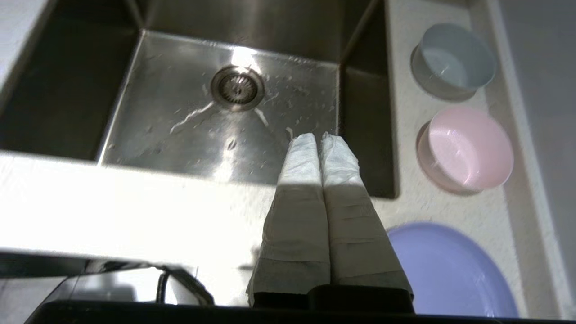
Q1. I'd like the distance from the camera to the sink.
A1. 61.3 cm

Q2. I'd like the distance from the camera to the counter.
A2. 44.2 cm

Q3. I'd like the distance from the camera to the blue-grey bowl at (452, 60).
A3. 48.7 cm

Q4. I'd like the distance from the camera to the lilac plate.
A4. 35.6 cm

